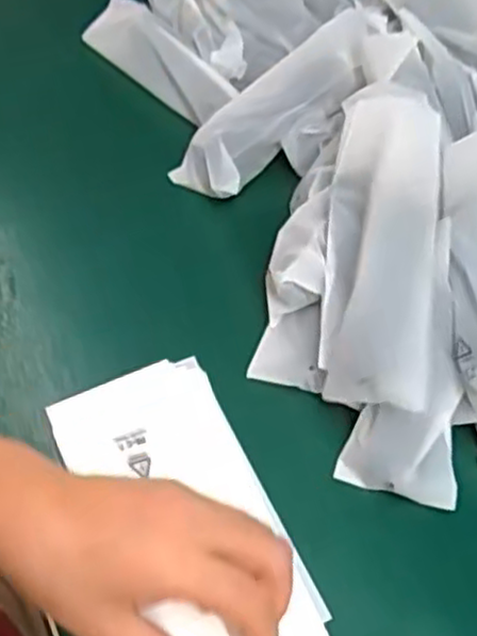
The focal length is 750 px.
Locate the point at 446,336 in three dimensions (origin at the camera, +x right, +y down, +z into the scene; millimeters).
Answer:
(109, 11, 399)

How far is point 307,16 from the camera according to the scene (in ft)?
1.76

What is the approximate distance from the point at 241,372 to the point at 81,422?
94 millimetres

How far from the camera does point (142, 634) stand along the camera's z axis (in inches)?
11.93

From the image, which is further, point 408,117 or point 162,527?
point 408,117

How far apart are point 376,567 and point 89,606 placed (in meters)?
0.16

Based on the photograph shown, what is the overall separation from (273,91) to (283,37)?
7.2cm

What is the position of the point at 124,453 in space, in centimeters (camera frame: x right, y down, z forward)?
(-6.0, 7.1, 38.3)

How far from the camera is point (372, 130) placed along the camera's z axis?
1.400 feet

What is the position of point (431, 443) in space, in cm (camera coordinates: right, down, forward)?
(10.0, 6.7, 39.0)

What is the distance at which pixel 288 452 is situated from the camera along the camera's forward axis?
0.41 meters

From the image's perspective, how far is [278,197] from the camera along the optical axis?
1.634 ft

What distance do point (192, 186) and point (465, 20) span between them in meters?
0.19

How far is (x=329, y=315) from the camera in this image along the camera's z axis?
1.334 ft

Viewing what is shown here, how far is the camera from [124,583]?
11.43 inches

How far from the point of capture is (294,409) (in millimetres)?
415

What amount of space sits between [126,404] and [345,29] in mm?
274

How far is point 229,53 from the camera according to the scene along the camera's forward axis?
514mm

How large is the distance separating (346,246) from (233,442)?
0.402 ft

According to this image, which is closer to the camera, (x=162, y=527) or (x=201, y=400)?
(x=162, y=527)
